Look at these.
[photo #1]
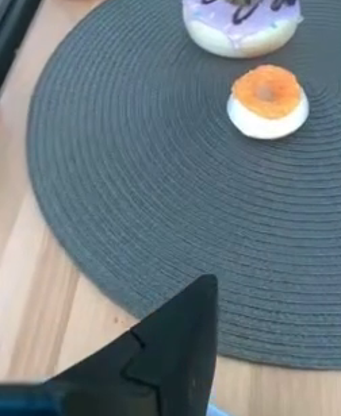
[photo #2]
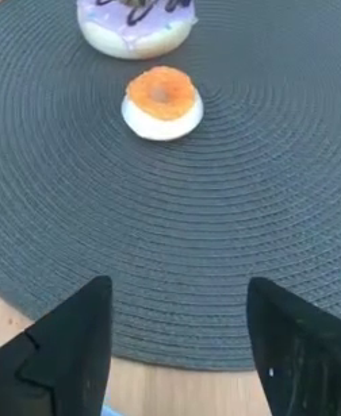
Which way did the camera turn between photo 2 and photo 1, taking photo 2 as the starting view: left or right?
Left
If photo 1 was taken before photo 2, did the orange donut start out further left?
No
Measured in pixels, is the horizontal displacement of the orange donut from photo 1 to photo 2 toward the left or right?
Left
